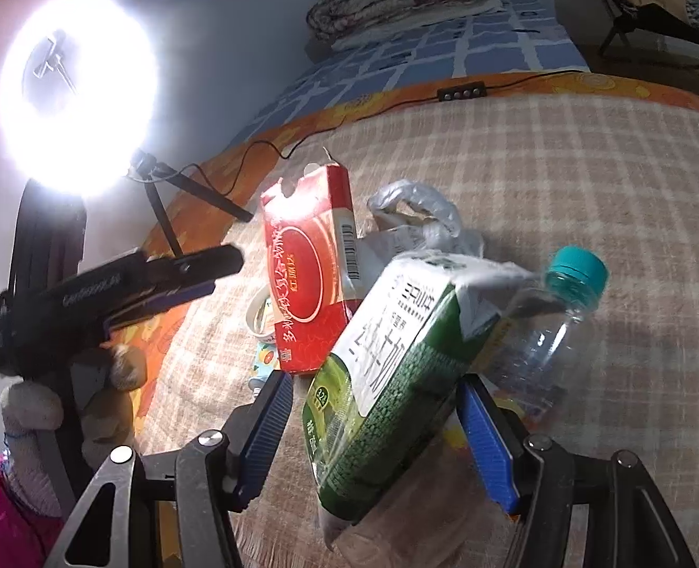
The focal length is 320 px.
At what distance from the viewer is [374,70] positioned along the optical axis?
2.302 ft

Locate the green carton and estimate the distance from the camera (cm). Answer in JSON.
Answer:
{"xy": [388, 378], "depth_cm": 11.1}

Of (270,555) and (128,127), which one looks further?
(128,127)

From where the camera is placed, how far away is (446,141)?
12.57 inches

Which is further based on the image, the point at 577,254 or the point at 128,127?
the point at 128,127

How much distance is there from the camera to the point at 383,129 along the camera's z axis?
38.8 centimetres

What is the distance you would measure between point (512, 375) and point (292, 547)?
0.601 ft

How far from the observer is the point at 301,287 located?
8.49 inches

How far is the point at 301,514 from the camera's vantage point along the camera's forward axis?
17.6cm

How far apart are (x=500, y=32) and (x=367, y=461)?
0.914m

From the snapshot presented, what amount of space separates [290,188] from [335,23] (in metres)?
1.183

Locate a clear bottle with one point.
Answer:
[551, 331]

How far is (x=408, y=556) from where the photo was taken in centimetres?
13.3

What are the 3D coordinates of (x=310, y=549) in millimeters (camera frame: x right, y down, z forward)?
(-29, 173, 157)

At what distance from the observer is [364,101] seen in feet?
1.690

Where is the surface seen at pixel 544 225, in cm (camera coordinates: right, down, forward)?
(14.6, -4.5, 20.9)

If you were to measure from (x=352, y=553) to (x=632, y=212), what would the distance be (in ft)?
1.028

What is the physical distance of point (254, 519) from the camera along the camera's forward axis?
186 millimetres

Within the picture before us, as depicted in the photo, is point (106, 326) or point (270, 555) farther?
point (270, 555)
